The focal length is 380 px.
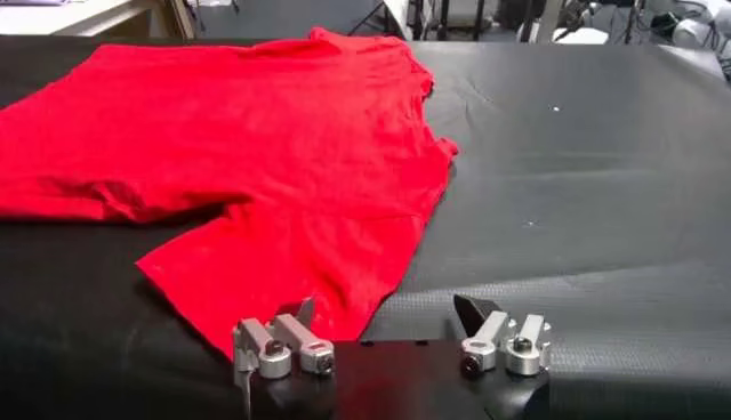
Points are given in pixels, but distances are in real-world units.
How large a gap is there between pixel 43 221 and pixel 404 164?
0.310 m

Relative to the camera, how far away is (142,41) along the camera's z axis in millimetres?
668

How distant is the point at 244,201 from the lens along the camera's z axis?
0.309 metres

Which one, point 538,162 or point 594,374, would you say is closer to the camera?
point 594,374

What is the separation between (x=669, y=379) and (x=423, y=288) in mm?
147

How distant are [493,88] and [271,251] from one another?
0.383 m

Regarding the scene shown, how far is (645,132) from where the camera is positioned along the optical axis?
0.411m

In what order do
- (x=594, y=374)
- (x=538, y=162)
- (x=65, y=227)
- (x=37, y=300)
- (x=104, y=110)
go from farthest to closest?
(x=104, y=110) → (x=538, y=162) → (x=65, y=227) → (x=37, y=300) → (x=594, y=374)

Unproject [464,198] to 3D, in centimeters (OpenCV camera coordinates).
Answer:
(8.4, -1.6, 32.9)

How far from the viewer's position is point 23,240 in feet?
0.959

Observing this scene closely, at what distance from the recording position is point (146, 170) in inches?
13.53

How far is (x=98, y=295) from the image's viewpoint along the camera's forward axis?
25.3cm

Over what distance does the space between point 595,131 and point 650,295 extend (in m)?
0.229

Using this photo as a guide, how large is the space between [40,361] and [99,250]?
0.086 metres

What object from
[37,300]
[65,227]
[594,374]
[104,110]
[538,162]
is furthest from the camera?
[104,110]

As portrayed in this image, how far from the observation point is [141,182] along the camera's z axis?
12.61 inches

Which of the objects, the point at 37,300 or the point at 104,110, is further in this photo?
the point at 104,110

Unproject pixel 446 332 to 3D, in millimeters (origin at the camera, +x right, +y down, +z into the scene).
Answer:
(48, 72, 232)

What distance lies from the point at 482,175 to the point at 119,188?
0.320m

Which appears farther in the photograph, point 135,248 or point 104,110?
point 104,110

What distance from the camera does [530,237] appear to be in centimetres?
29.2

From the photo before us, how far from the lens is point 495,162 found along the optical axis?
370 mm

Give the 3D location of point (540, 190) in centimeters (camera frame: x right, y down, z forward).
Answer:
(15.5, -2.4, 33.6)
